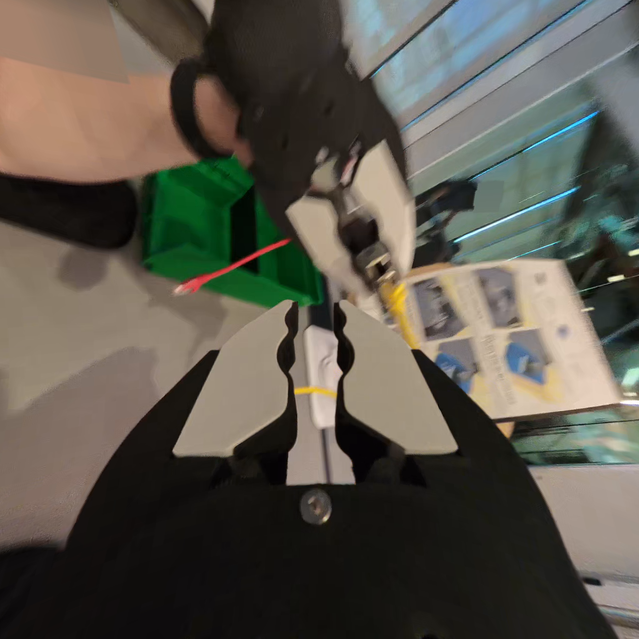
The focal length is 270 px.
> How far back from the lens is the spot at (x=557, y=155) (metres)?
I'd estimate 3.72 meters.
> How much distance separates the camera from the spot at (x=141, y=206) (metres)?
Around 0.39 meters.
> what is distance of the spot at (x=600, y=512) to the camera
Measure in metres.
Approximately 2.73 meters.
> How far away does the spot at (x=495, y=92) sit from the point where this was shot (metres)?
Its depth is about 2.73 meters.
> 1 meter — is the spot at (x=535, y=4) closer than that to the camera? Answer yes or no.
No
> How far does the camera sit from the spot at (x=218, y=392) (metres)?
Somewhere near 0.08 meters.
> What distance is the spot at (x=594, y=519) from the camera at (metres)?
Roughly 2.75 meters from the viewpoint.
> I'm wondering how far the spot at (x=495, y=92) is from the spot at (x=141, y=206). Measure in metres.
Close to 3.78 meters.
